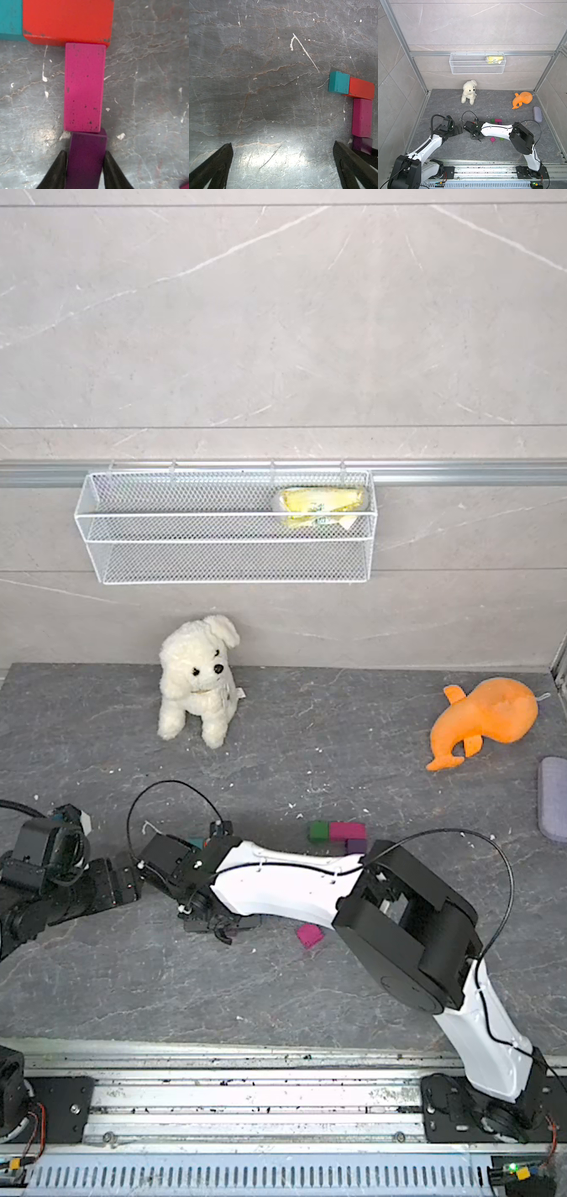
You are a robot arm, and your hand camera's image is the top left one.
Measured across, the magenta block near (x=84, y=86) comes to 2.8 centimetres.
